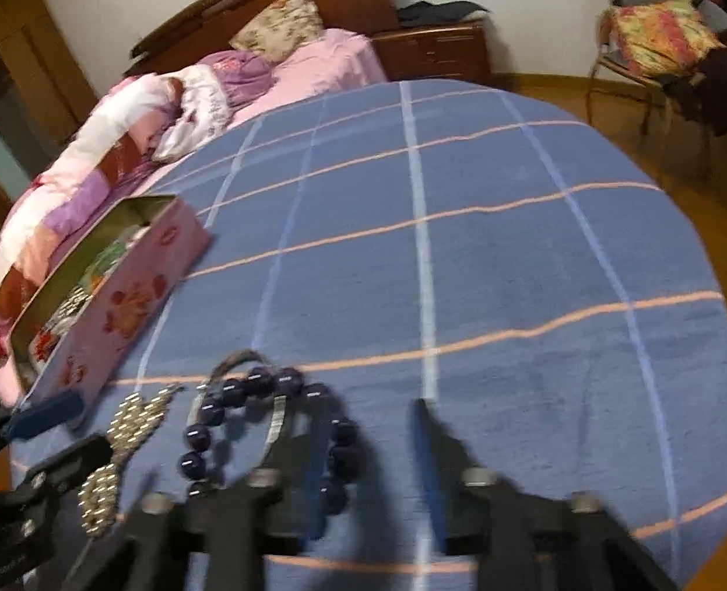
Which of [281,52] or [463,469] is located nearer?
[463,469]

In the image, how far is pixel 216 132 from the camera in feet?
3.13

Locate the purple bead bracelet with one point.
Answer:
[264, 434]

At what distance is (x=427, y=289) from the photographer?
17.2cm

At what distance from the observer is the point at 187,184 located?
1.196ft

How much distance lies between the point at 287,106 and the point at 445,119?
23.6 cm

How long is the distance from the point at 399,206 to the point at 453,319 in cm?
9.5

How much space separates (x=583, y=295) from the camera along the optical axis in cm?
13.6

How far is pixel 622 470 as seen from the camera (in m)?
0.09

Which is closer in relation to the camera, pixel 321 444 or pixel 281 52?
pixel 321 444

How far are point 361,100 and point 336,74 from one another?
1.01m

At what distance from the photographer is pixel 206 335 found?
0.668ft

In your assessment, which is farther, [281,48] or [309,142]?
[281,48]

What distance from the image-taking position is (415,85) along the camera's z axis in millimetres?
342

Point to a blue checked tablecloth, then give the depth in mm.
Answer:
(492, 272), 165 mm

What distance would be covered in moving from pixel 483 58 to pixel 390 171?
151.5 cm

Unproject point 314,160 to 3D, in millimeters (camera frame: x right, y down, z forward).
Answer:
(-43, -119, 297)

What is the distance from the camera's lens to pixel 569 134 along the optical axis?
0.705 feet

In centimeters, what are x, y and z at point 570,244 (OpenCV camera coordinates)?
(10.4, -2.7, 15.7)
